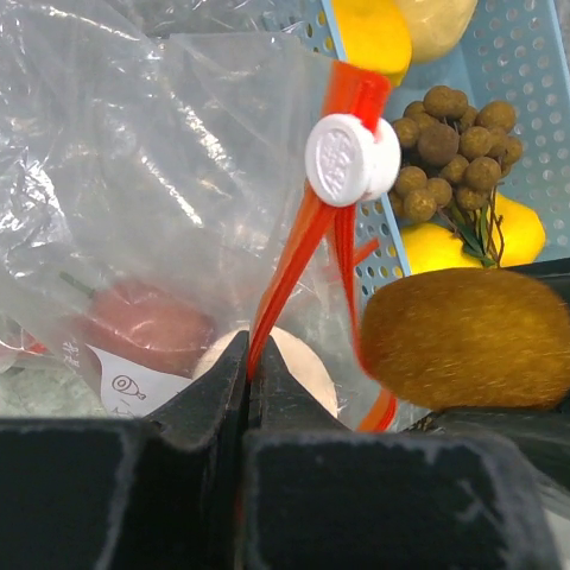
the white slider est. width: 1.9 cm
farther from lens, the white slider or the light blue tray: the light blue tray
